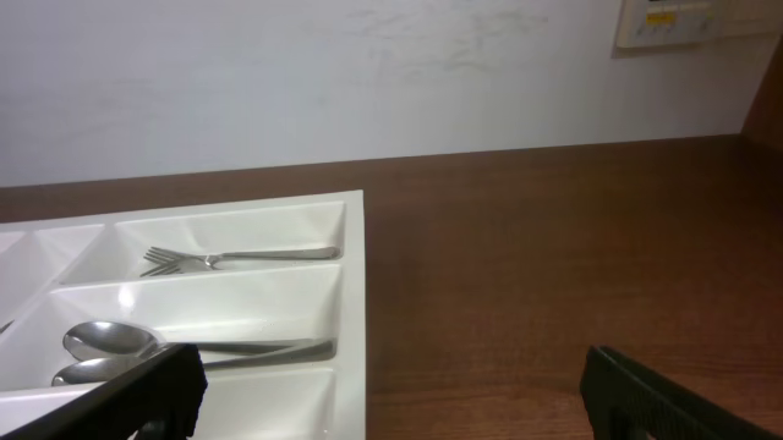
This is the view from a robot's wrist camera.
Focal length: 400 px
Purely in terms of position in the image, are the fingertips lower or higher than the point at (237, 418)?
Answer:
higher
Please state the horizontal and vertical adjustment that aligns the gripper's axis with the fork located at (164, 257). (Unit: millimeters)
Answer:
234 mm left, then 136 mm down
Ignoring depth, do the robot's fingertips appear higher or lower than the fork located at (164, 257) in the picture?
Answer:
lower
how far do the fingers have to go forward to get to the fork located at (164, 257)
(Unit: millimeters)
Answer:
283 mm
